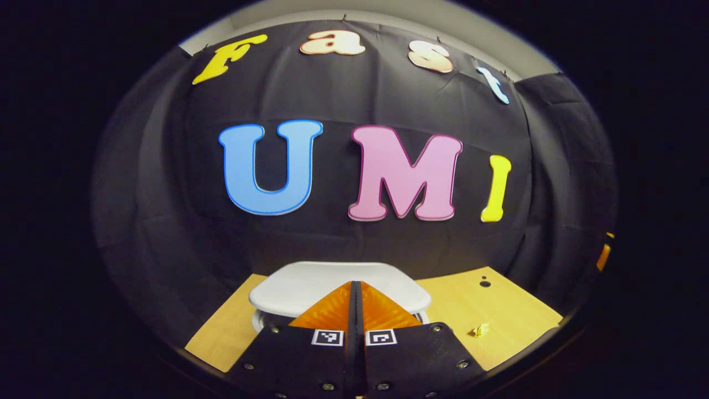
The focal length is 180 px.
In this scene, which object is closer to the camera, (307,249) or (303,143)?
(303,143)

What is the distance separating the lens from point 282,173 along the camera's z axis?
0.485 m

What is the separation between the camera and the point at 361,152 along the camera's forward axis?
48.9cm

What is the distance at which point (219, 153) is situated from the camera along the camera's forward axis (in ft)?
1.443

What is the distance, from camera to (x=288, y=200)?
1.654ft

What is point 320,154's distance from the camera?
19.16 inches

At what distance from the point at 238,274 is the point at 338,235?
0.520m

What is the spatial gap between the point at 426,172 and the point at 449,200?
141mm

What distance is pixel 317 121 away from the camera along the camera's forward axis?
1.494 ft

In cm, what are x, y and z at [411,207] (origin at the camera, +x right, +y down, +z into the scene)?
(18.0, 1.3, 54.1)

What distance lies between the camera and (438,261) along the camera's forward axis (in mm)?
609

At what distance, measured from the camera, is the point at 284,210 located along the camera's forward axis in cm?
51.3

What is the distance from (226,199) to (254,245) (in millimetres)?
216

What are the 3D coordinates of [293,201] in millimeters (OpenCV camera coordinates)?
(-185, -6, 507)

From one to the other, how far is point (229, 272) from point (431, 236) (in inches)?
34.02

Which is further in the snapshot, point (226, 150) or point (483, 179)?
point (483, 179)

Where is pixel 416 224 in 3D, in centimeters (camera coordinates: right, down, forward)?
(20.4, 7.8, 55.7)

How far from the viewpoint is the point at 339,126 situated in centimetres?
46.5

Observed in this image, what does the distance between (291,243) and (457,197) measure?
1.973 feet

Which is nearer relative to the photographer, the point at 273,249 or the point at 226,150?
the point at 226,150

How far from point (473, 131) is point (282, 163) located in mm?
663
